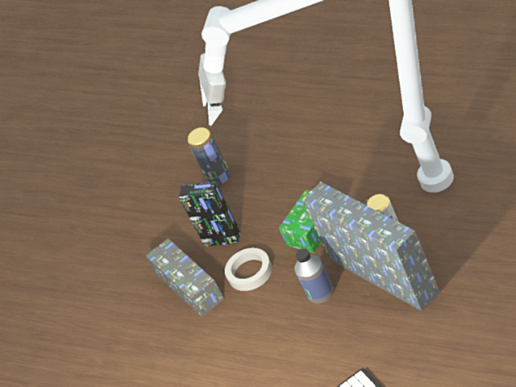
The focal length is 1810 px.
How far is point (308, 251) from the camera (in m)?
3.936
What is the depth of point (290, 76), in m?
4.544
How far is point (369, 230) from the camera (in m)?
3.817
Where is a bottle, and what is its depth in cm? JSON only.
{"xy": [313, 276], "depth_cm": 394.8}
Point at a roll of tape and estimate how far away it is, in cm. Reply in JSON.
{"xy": [253, 280], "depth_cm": 408.8}
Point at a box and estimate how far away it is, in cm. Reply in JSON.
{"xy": [372, 245], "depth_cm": 383.8}
